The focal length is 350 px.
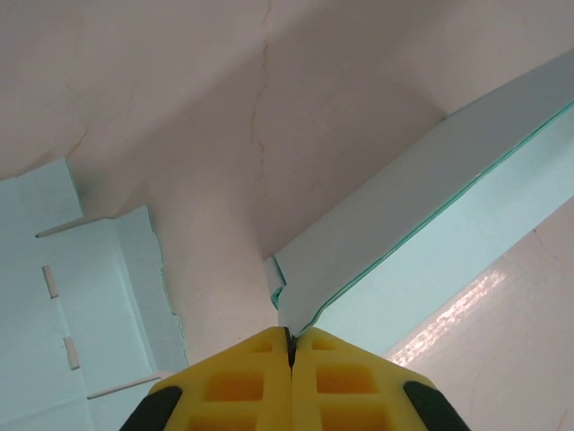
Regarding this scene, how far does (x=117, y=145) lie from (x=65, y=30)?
7.8 cm

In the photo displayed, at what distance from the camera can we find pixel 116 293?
213 mm

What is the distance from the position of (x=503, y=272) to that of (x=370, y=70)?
15.9 centimetres

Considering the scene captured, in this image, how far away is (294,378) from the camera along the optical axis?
6.5 centimetres

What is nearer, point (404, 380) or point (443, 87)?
point (404, 380)

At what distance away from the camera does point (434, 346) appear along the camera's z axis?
8.95 inches

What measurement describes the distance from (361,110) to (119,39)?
0.158m

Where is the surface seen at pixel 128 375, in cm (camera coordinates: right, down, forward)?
(-9.7, 9.8, 21.3)

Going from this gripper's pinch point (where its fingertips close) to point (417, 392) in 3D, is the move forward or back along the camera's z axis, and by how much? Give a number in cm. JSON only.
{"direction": "back", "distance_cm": 3.4}

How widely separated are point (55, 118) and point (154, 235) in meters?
0.103

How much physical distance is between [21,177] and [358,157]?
0.206 m

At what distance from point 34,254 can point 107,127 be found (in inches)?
3.47

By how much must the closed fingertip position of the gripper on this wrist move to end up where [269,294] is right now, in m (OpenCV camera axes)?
(-0.013, 0.014, 0.127)

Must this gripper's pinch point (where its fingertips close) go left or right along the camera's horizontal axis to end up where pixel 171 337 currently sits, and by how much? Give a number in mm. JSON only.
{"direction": "left", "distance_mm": 65}

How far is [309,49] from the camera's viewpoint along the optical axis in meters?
0.225

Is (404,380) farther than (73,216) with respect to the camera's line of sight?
No

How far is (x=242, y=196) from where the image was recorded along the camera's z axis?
221mm

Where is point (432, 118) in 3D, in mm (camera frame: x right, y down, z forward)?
(95, -63, 230)

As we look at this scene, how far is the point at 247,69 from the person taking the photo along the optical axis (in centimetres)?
22.2

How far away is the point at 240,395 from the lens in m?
0.071

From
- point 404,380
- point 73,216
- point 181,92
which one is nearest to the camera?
point 404,380

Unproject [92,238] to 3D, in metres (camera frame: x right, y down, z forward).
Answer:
(-0.118, 0.014, 0.213)

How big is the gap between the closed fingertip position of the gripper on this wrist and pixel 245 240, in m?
0.131

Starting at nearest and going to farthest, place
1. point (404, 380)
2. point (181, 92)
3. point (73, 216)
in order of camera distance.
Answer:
point (404, 380) → point (73, 216) → point (181, 92)

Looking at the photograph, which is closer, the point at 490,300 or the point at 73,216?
the point at 73,216

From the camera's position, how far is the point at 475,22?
0.764ft

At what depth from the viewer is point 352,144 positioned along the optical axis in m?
0.226
